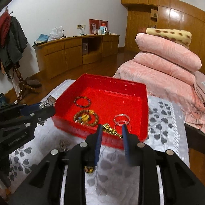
Prompt: depth of point (96, 35)
[A] 105.7 cm
[B] 167.4 cm
Response: [B] 167.4 cm

Prompt: Point (103, 60) is how far from the camera?
[A] 463.2 cm
[B] 218.7 cm
Response: [B] 218.7 cm

Prompt: Which object has the greater depth, point (181, 52) or point (92, 101)?
[A] point (92, 101)
[B] point (181, 52)
Response: [B] point (181, 52)

Prompt: So how far away from us is point (113, 89) in this picture?
[A] 38.1 cm
[B] 22.2 cm
Response: [A] 38.1 cm

Prompt: Find the distance between point (82, 68) and the camera.
[A] 504.4 cm
[B] 176.8 cm
[C] 298.6 cm
Response: [B] 176.8 cm

Prompt: If I'm looking through this camera, how far away is point (164, 40)?
[A] 39.1 cm
[B] 56.6 cm
[C] 82.0 cm
Response: [B] 56.6 cm

Prompt: how far apart point (103, 60) and point (96, 35)
[A] 8.9 cm
[B] 17.2 cm
[C] 33.5 cm
[D] 65.2 cm
Response: [D] 65.2 cm

